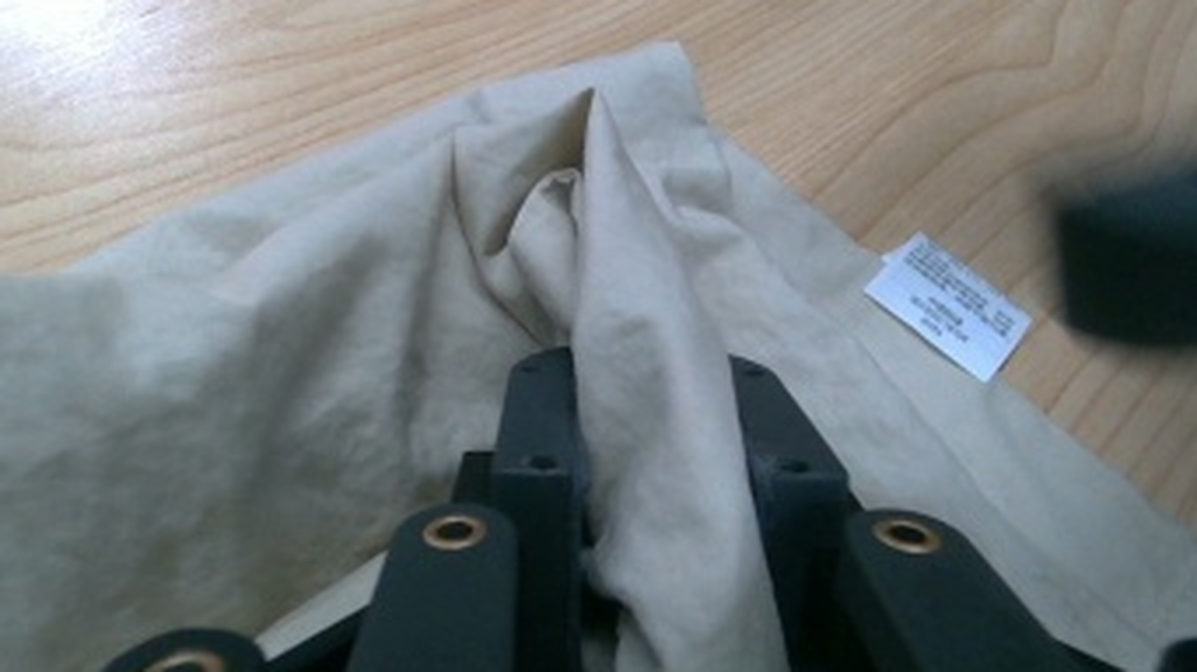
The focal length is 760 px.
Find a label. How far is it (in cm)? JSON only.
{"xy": [950, 302], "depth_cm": 14.3}
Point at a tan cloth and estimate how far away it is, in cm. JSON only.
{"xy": [187, 411], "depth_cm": 8.6}
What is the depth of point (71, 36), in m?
0.147
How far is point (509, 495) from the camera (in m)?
0.074
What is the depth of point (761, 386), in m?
0.090
